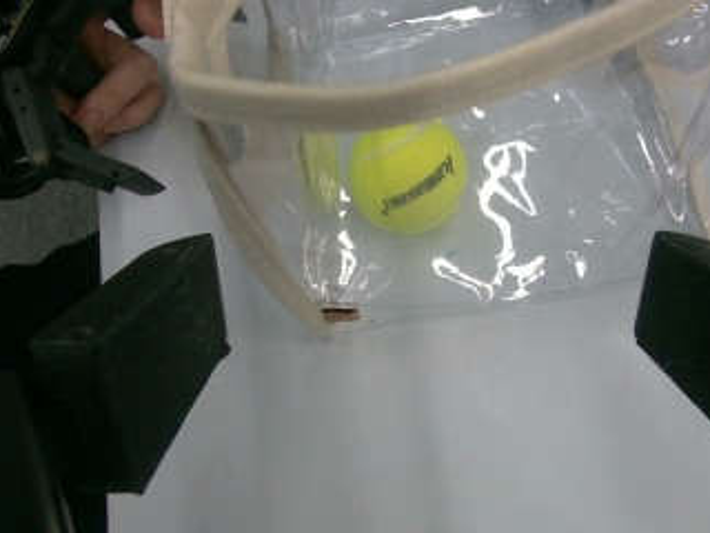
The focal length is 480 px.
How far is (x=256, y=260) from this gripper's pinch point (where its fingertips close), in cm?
7.1

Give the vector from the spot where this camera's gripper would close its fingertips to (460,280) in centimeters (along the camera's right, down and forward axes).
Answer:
(4.5, 0.2, 17.6)

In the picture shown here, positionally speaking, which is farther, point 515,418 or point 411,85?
point 515,418

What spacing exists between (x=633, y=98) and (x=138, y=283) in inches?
12.93

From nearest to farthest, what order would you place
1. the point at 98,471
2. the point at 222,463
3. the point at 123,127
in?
1. the point at 98,471
2. the point at 222,463
3. the point at 123,127

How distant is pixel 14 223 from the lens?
45.88 inches

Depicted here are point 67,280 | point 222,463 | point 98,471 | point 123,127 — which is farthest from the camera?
point 67,280

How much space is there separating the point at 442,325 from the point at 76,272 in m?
0.328

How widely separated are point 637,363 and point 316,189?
0.220 meters

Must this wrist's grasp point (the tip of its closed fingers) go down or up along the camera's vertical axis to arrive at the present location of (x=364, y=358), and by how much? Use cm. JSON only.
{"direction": "down", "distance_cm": 4.8}

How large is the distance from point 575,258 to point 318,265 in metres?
0.157

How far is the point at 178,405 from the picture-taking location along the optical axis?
0.080m

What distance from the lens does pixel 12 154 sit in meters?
0.233

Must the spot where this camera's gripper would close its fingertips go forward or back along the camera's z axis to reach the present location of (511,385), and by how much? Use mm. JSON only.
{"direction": "forward", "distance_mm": 158}

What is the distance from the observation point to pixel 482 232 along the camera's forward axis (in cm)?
29.3

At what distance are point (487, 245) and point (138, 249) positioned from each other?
0.729 ft

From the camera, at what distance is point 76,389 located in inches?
2.52

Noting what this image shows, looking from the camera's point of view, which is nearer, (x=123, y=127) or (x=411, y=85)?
(x=411, y=85)

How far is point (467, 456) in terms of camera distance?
10.40 inches

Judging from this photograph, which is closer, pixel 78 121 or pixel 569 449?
pixel 569 449

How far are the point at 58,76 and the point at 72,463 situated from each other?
0.245 metres

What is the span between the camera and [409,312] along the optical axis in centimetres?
28.7

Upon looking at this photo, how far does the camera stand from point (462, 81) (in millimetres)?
81

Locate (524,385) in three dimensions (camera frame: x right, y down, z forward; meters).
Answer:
(0.097, 0.068, 0.268)

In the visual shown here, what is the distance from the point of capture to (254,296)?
30.3cm

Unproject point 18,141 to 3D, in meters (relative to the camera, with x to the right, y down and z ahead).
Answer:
(-0.153, -0.058, 0.234)

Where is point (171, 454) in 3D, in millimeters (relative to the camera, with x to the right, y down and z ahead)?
(-106, 109, 290)
